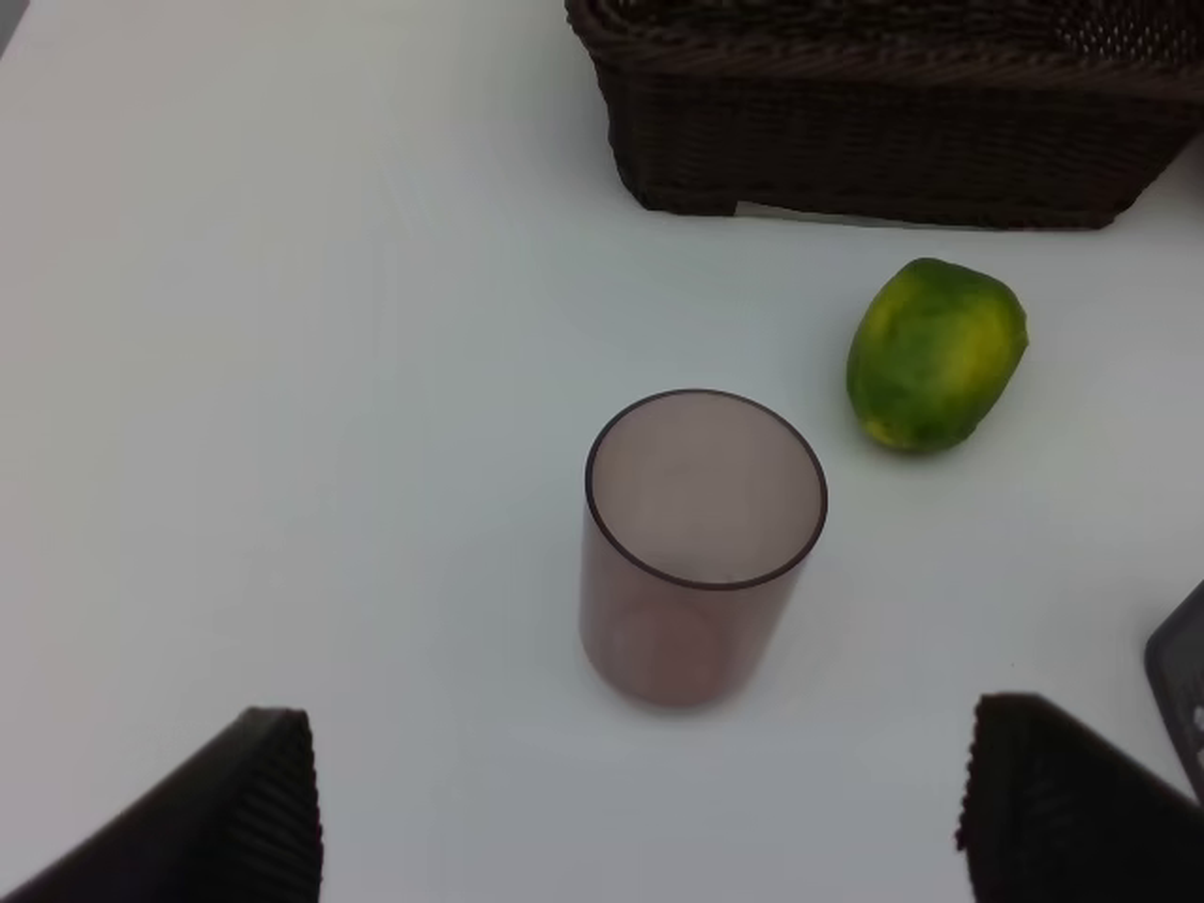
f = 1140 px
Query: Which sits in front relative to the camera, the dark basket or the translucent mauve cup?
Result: the translucent mauve cup
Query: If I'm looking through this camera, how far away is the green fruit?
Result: 42.8 centimeters
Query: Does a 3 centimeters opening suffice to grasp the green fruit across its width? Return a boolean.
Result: false
